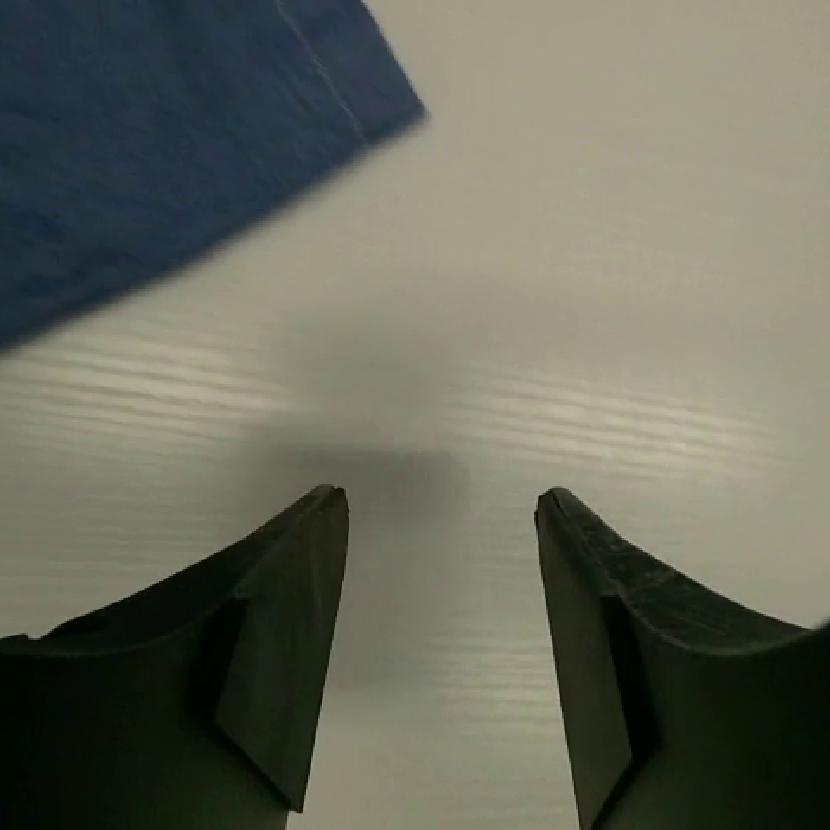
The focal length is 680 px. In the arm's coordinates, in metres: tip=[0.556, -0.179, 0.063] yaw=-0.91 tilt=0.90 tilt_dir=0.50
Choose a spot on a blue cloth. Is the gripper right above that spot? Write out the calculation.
Blue cloth: pixel (95, 139)
Spot straight below the gripper: (427, 488)
Gap right in the image ≈ -0.078 m
Gap up in the image ≈ 0.084 m
Image right, in the arm's axes = (cos(yaw), sin(yaw)) = (cos(-0.91), sin(-0.91)) = (0.614, -0.790)
Image up, in the arm's axes = (-sin(yaw), cos(yaw)) = (0.790, 0.614)
Move = gap right × image right + gap up × image up = -0.078 × (0.614, -0.790) + 0.084 × (0.790, 0.614) = (0.018, 0.113) m
Target = tip + move = (0.556, -0.179) + (0.018, 0.113) = (0.574, -0.066) m
Length of the move = √(0.018² + 0.113²) = 0.114 m
Lined up (within 0.02 m)? 0.114 ≥ 0.02, so no
